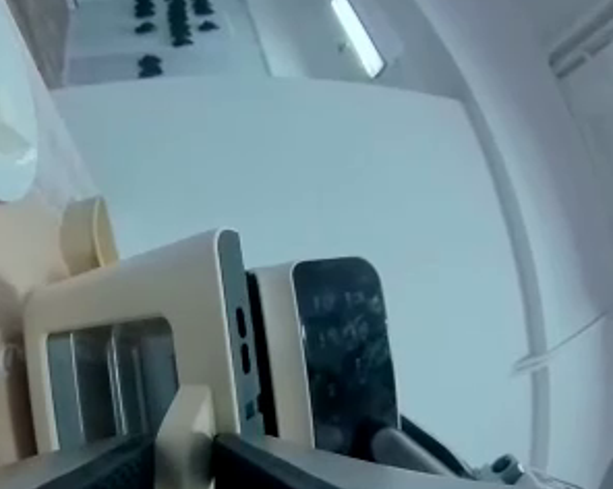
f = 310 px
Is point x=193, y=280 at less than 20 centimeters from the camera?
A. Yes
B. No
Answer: A
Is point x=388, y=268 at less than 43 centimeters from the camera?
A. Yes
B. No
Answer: B
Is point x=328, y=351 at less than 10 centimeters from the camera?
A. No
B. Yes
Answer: A
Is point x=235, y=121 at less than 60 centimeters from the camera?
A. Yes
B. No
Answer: B
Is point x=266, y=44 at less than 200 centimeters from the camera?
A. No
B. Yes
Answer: A
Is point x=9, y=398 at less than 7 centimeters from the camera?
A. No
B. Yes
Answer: A
